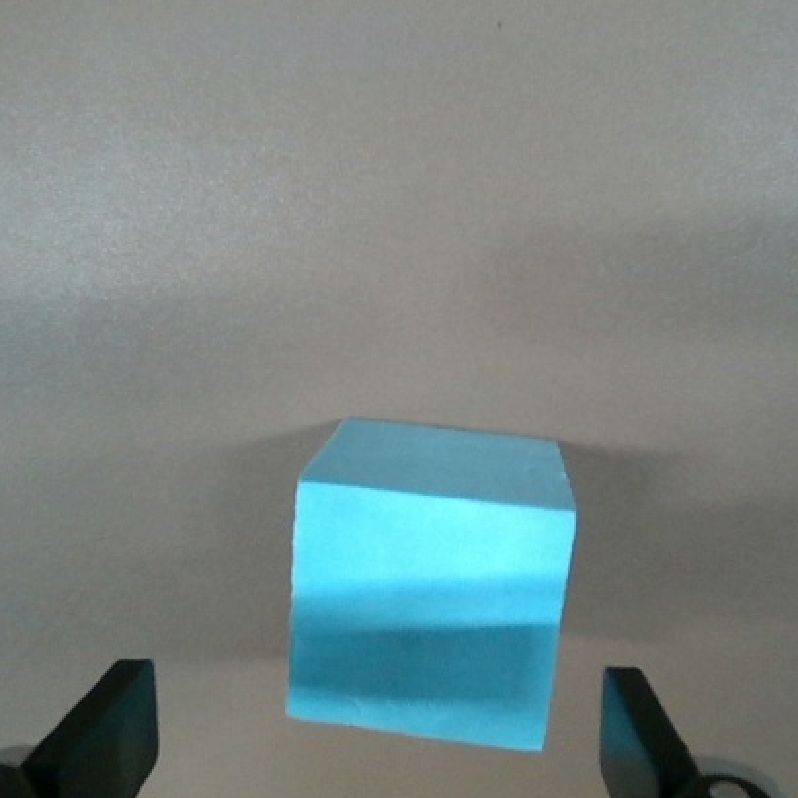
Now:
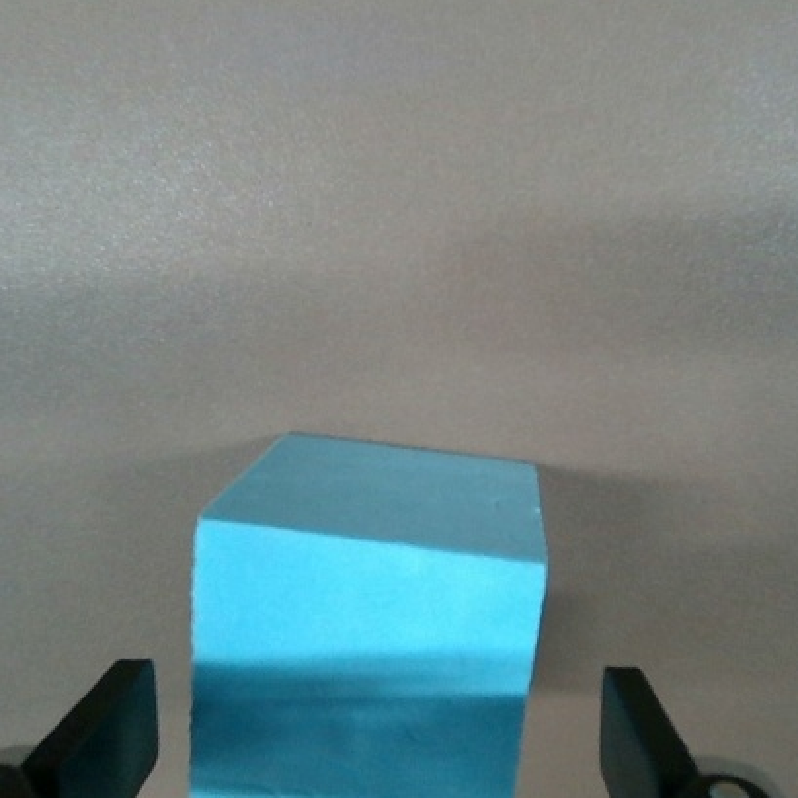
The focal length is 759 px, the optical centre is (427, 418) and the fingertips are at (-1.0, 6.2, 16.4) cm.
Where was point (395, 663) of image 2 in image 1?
[455, 594]
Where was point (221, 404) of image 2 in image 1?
[291, 395]
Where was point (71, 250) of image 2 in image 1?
[163, 266]
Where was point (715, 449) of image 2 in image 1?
[708, 426]
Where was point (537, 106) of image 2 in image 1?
[556, 143]
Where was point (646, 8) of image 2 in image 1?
[646, 63]
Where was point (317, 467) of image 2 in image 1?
[380, 443]
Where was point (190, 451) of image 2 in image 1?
[264, 435]
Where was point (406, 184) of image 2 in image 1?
[448, 207]
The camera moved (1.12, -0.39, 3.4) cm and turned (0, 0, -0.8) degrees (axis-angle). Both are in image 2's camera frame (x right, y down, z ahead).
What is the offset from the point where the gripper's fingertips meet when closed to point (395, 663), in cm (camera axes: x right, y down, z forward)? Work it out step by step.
Match in image 1: (455, 594)
Lens distortion: small
With the camera's turn undone = (455, 594) rotated by (0, 0, 0.8) degrees = (453, 594)
Parallax in y = 594 - 663 = -69 px
Pixels from centre = 594 - 418 = 176 px
Depth = (focal length * move down - pixels from centre * move ahead) / parallax = (759 * (-0.39) - 176 * 3.4) / (-69) = (-296.01 - 598.4) / (-69) = -894.41 / (-69) = 13.0 cm
Right of the camera = (x - centre x) * depth / focal length = (395 - 427) * 13.0 / 759 = -0.5 cm
Down from the camera = (y - centre y) * depth / focal length = (663 - 418) * 13.0 / 759 = 4.2 cm
Offset = (right, down, depth) - fingertips = (-0.5, 4.2, 13.0) - (-1.0, 6.2, 16.4) = (0.5, -2.0, -3.4) cm
If I closed now, would that point be between the fingertips? no
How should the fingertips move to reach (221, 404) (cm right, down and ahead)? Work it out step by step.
Match in image 1: (291, 395)
Lens distortion: small
With the camera's turn undone = (291, 395) rotated by (0, 0, 0.8) degrees = (291, 393)
Parallax in x = 291 - 221 = 70 px
Pixels from centre = 291 - 427 = -136 px
Depth = (focal length * move right - pixels from centre * move ahead) / parallax = (759 * 1.12 - (-136) * 3.4) / 70 = (850.08 - (-462.4)) / 70 = 1312.48 / 70 = 18.7 cm
Right of the camera = (x - centre x) * depth / focal length = (221 - 427) * 18.7 / 759 = -5.1 cm
Down from the camera = (y - centre y) * depth / focal length = (404 - 418) * 18.7 / 759 = -0.3 cm
Offset = (right, down, depth) - fingertips = (-5.1, -0.3, 18.7) - (-1.0, 6.2, 16.4) = (-4.1, -6.5, 2.3) cm
If I closed now, would that point be between the fingertips? no
